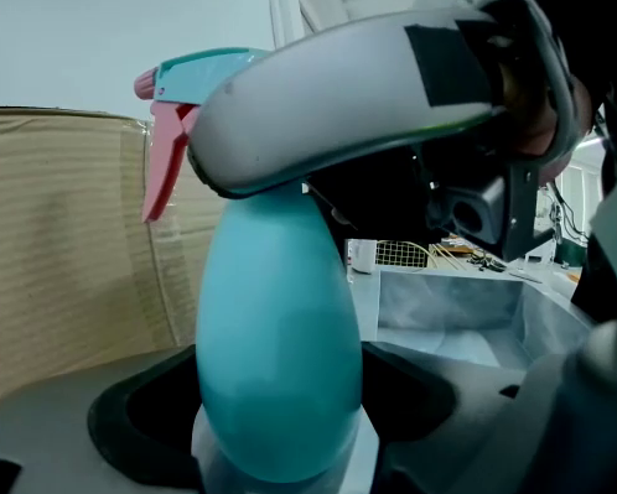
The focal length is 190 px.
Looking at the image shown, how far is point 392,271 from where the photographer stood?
16.03 inches

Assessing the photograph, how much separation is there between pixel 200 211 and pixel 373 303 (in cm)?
26.4

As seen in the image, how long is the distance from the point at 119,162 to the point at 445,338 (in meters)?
0.577

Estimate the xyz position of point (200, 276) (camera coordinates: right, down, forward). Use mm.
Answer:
(-103, 29, 159)

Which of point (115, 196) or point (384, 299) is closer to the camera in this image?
point (115, 196)

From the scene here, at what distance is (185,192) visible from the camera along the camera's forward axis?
138mm

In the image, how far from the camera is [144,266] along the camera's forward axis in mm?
107

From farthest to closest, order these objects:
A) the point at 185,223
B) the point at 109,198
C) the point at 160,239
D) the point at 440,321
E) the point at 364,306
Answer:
1. the point at 440,321
2. the point at 364,306
3. the point at 185,223
4. the point at 160,239
5. the point at 109,198

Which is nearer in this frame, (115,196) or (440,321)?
(115,196)

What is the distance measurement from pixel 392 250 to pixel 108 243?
1304mm

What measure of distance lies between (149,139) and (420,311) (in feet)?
1.744

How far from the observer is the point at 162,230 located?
12.1cm

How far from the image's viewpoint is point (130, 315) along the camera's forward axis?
95 millimetres

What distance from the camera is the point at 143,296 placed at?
10.6 cm

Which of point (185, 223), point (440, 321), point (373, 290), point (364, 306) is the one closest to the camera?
point (185, 223)

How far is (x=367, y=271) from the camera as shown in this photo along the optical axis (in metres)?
0.407

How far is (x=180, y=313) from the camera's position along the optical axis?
13.7 cm

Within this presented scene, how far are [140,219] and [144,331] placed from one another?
0.088 meters

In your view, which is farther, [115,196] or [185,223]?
[185,223]

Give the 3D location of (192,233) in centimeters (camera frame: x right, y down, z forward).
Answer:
(-10.4, -1.3, 14.8)

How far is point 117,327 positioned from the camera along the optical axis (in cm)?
8.4

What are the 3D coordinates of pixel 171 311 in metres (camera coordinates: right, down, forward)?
(-0.116, 0.056, 0.129)

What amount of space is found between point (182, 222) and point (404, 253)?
1257 mm
